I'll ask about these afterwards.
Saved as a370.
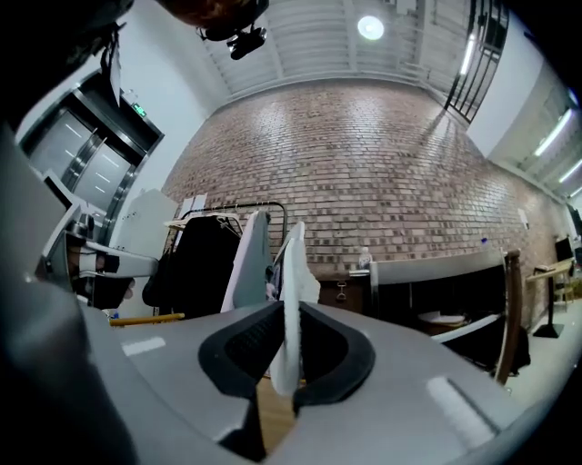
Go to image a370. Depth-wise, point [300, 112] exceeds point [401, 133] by 0.53 meters.
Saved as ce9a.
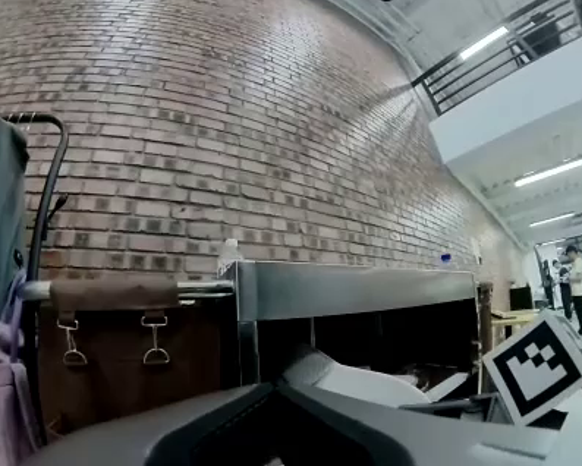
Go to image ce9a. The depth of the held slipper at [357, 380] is 0.24 meters.
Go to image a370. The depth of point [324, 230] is 0.99 meters.
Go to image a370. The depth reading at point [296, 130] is 1.53 meters.
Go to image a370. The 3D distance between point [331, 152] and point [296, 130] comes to 0.66 meters.
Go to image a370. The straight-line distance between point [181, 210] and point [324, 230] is 1.70 meters.
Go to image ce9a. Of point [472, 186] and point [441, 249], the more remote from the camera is point [472, 186].
